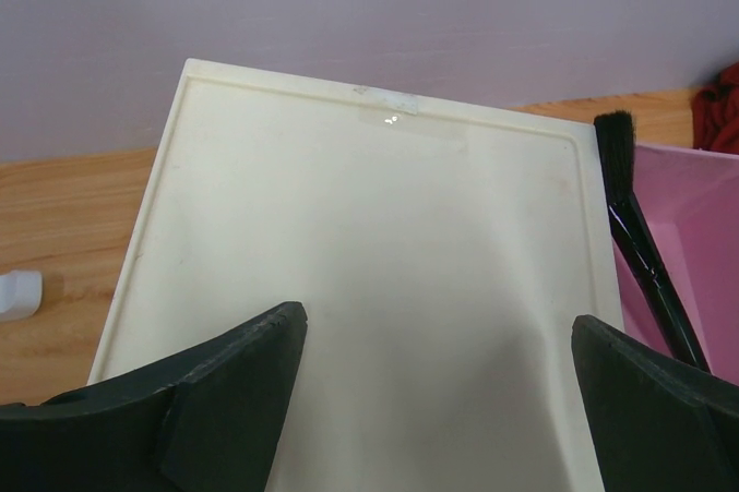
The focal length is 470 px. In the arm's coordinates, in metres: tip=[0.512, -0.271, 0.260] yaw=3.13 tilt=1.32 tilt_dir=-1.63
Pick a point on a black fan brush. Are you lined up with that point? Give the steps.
Black fan brush: pixel (631, 232)
Going straight down, the gripper lands at: (427, 334)
Offset right in the picture ≈ 0.097 m
Offset up in the picture ≈ 0.060 m
Picture right, in the arm's axes = (cos(yaw), sin(yaw)) = (cos(3.13), sin(3.13)) = (-1.000, 0.012)
Picture up, in the arm's axes = (-sin(yaw), cos(yaw)) = (-0.012, -1.000)
Move = offset right × picture right + offset up × picture up = 0.097 × (-1.000, 0.012) + 0.060 × (-0.012, -1.000) = (-0.098, -0.059) m
Target = tip + move = (0.512, -0.271) + (-0.098, -0.059) = (0.414, -0.330) m
Distance to move = √((-0.098)² + (-0.059)²) = 0.114 m
Lined up (within 0.02 m)? 0.114 ≥ 0.02, so no
